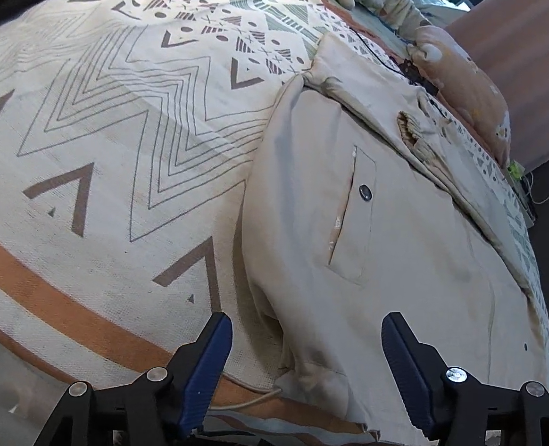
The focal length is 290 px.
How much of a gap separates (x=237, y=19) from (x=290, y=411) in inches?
17.40

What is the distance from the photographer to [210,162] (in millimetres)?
184

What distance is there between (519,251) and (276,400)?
85.6cm

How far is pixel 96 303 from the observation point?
4.28 inches

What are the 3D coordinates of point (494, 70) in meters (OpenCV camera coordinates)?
(1.267, -0.951, 1.175)

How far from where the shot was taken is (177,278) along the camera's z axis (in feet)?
0.447

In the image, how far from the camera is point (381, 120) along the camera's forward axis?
391 millimetres

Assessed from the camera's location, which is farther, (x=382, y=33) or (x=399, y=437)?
(x=382, y=33)

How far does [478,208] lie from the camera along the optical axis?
0.413 metres

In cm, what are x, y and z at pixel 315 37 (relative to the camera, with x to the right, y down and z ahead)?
(7.1, -37.0, 48.6)

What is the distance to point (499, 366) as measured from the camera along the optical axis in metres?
0.252

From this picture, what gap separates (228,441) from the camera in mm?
182

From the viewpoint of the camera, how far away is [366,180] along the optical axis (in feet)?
0.837

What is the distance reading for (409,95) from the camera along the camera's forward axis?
0.555 m

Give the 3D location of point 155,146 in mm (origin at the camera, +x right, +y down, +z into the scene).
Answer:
(-74, -48, 165)

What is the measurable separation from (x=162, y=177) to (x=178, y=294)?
0.225 ft

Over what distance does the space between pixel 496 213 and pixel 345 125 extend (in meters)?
0.564

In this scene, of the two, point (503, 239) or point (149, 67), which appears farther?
point (503, 239)

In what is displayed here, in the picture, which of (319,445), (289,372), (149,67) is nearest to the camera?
(289,372)

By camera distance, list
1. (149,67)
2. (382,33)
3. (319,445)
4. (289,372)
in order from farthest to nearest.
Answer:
(382,33) > (149,67) > (319,445) > (289,372)

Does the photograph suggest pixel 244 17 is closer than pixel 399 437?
No

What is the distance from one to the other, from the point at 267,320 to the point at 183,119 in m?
0.143

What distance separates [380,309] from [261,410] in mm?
106
